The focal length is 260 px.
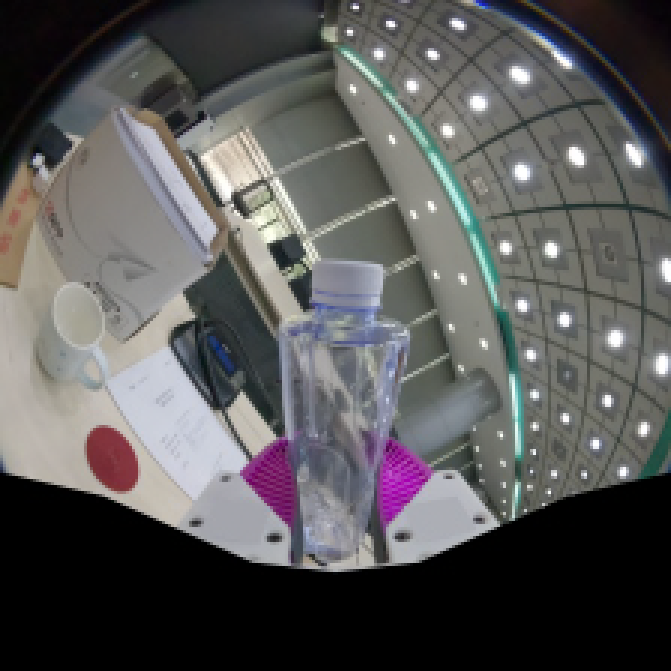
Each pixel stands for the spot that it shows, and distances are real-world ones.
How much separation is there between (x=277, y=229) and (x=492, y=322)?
3999mm

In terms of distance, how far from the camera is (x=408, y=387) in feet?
21.372

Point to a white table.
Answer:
(64, 426)

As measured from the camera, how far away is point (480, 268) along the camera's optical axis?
122.10 inches

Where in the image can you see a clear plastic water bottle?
(342, 405)

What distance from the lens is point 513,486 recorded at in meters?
4.386

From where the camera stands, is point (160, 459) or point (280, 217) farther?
point (280, 217)

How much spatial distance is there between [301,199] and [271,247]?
3.596 ft

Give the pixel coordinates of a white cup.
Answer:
[79,331]

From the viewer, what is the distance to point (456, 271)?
3.869m

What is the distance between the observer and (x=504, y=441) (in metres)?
4.348

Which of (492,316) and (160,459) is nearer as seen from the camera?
(160,459)

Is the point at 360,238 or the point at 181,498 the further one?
the point at 360,238

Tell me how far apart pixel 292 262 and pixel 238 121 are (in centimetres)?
287.5

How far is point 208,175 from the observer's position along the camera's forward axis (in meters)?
3.763

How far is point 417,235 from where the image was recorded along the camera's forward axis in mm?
4642

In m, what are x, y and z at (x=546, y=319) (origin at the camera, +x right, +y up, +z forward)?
(2.240, 0.161, 2.110)

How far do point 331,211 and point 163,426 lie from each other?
4.853 metres

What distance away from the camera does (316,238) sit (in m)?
4.714

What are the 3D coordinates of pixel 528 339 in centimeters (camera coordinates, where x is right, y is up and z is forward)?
(241.0, -7.4, 263.6)
